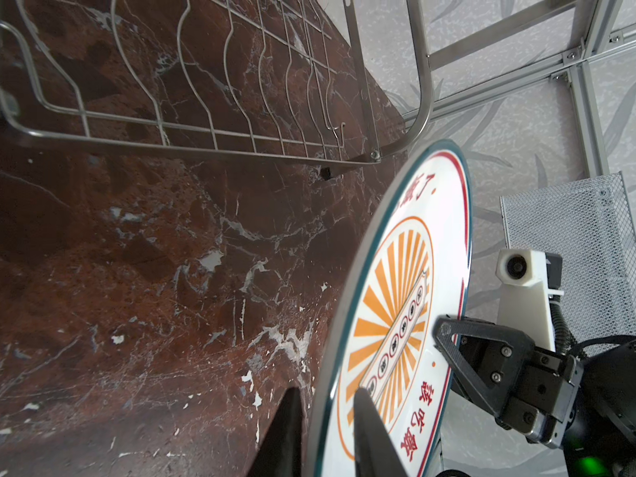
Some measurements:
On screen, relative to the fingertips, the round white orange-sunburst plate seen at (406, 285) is higher.
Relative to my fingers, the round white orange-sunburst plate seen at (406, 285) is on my right.
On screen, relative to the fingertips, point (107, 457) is lower.
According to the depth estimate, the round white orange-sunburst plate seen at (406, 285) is 15.6 cm from the camera.
